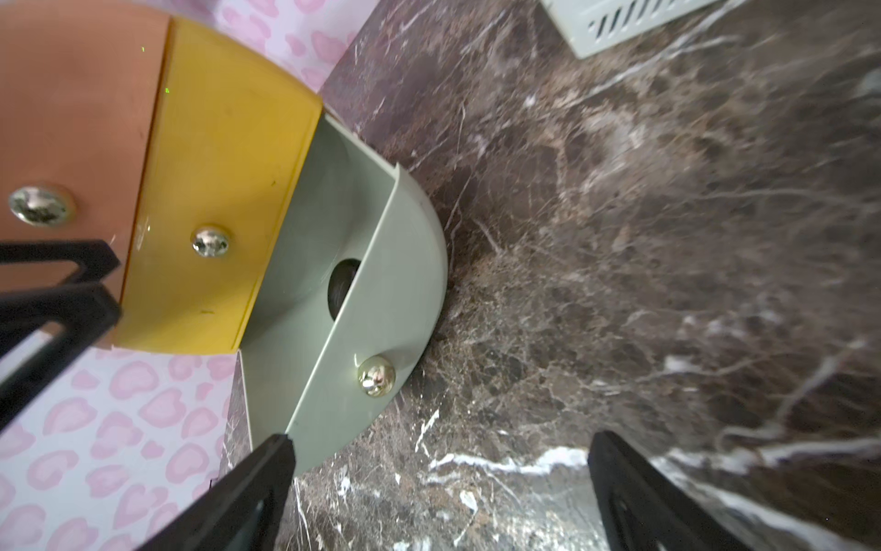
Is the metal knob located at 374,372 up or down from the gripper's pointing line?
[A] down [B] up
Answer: A
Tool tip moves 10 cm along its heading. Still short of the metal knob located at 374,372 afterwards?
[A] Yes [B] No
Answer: B
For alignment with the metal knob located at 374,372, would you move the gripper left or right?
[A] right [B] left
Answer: B
